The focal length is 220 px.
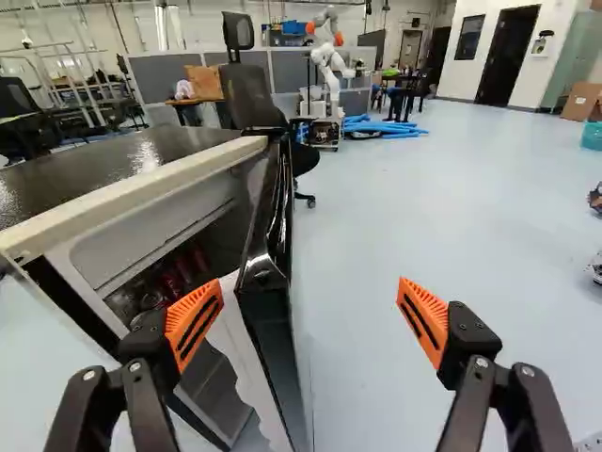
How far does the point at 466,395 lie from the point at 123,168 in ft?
1.560

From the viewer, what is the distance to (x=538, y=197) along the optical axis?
1.893 meters

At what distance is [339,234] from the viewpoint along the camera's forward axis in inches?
60.03

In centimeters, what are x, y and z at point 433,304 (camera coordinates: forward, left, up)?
(14.1, -7.7, -4.3)

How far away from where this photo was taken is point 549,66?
4422 mm

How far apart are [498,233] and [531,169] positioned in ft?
5.350

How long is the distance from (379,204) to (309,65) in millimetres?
2366

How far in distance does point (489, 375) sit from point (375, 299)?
104.3 cm

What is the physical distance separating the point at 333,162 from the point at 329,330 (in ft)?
7.302

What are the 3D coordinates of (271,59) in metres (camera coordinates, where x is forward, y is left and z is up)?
(3.050, 0.540, 2.437)

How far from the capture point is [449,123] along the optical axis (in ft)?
14.026

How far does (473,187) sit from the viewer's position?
81.32 inches

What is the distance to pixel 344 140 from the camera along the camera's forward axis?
3552mm

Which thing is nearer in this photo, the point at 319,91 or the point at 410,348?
the point at 410,348

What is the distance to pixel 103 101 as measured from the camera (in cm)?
410.7

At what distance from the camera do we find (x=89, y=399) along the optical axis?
8.8 cm

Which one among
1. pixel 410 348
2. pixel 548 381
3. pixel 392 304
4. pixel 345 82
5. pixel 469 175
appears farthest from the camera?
pixel 345 82

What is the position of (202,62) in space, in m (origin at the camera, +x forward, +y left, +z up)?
(2.687, 1.317, 2.125)

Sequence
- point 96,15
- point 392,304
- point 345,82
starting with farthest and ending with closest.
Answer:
point 96,15 > point 345,82 > point 392,304

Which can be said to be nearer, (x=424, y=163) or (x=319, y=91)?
(x=424, y=163)

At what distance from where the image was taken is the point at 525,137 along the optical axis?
3.414 m

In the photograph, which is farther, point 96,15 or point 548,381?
point 96,15

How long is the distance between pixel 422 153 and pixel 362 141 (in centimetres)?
93.7
